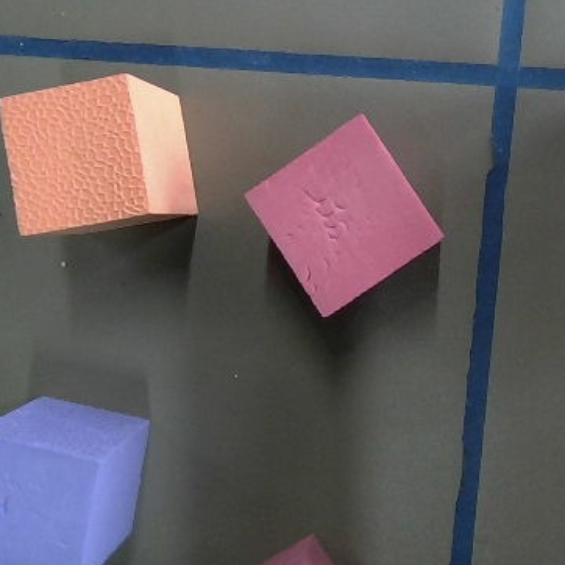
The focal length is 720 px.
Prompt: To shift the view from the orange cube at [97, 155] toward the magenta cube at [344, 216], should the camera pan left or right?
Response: right

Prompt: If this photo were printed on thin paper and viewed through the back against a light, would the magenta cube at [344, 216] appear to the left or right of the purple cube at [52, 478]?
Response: left

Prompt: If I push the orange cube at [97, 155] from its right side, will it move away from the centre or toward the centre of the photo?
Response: away from the centre

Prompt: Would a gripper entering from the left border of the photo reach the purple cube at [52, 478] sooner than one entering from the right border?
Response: yes

